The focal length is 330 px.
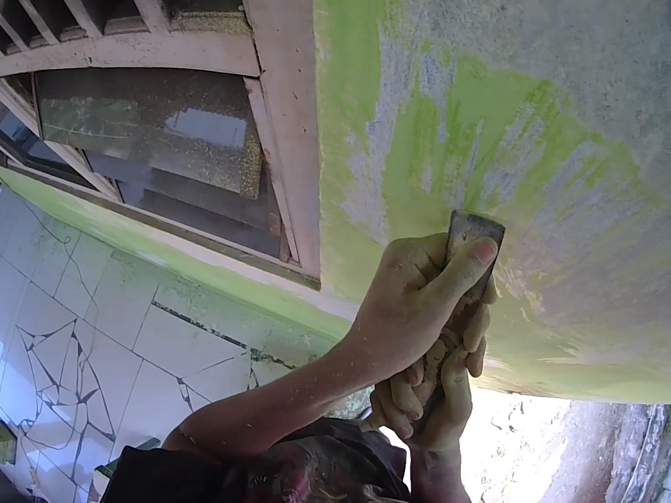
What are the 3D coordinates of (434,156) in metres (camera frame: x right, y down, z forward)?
(0.053, -0.052, 0.167)

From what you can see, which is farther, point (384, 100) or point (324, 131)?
point (324, 131)

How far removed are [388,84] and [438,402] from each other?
0.714ft

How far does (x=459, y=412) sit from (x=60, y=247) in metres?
3.117

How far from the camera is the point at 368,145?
180 millimetres

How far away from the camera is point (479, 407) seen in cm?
197.9

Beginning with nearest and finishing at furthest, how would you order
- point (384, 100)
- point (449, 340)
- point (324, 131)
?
point (384, 100), point (324, 131), point (449, 340)

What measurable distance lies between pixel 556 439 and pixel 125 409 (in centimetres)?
344.4

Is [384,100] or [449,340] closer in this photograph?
[384,100]

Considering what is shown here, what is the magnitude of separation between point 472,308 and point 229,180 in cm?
25.2

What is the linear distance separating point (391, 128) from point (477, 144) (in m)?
0.045

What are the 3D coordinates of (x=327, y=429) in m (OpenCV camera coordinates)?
(-0.009, 0.313, 0.520)

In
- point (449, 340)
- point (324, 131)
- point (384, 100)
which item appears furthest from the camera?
point (449, 340)

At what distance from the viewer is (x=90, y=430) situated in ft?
5.286

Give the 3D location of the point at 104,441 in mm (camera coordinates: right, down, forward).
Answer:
(-1619, 1325, 1602)

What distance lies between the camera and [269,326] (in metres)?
1.971

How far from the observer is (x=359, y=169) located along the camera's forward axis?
0.206 meters

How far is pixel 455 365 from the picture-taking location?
20.8 cm

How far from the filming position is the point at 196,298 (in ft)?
6.579

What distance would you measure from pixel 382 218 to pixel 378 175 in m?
0.059

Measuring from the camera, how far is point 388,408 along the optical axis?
0.799 ft

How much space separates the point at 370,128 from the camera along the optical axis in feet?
0.541
